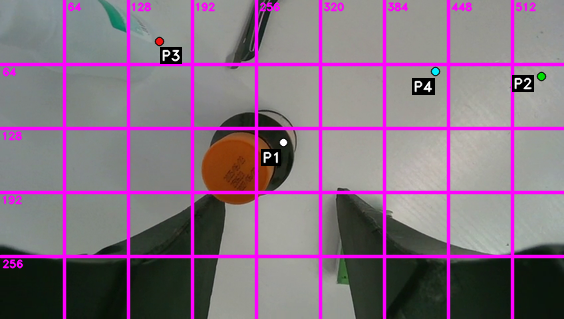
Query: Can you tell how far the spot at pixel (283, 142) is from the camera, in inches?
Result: It's about 5.6 inches away.
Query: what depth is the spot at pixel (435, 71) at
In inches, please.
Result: About 7.7 inches.
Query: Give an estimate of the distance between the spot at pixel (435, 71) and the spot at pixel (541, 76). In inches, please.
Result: It's about 2.8 inches.
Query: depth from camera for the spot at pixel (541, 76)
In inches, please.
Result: 7.5 inches or so.
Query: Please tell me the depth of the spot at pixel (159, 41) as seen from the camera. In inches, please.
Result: The depth is 8.0 inches.
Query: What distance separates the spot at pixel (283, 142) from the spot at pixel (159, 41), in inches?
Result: Looks like 5.2 inches.
